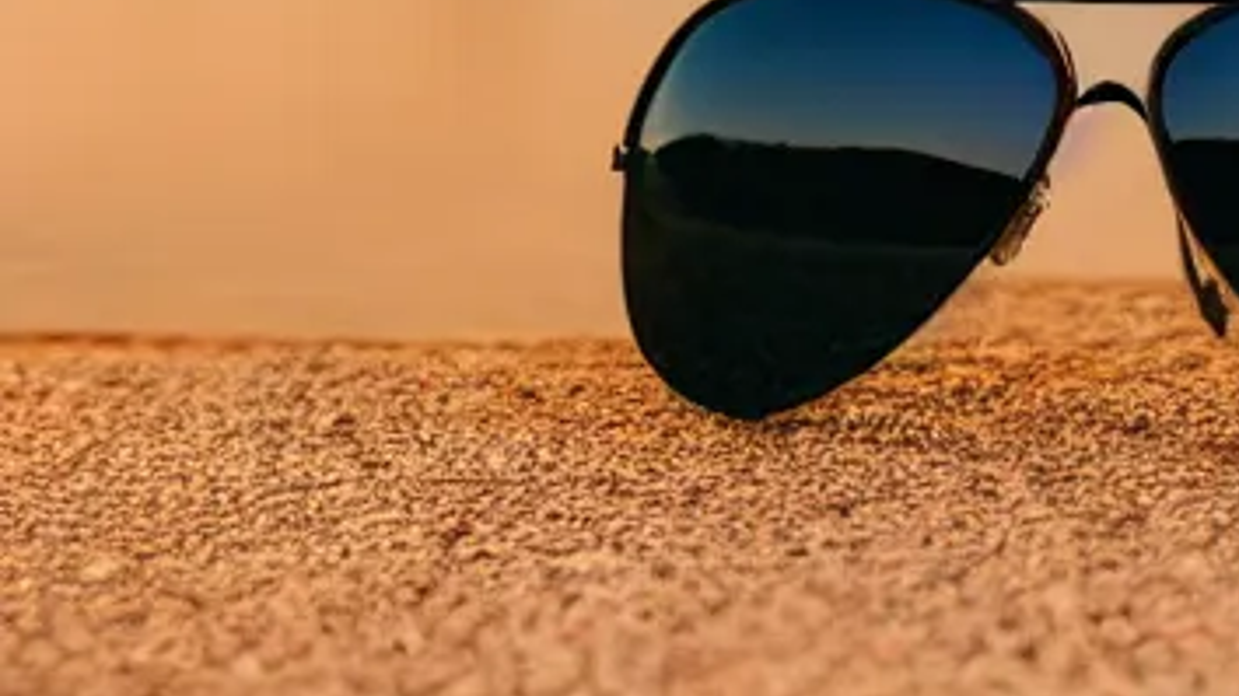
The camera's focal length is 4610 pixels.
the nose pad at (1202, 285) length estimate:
1.6cm
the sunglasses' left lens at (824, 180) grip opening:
6.2cm
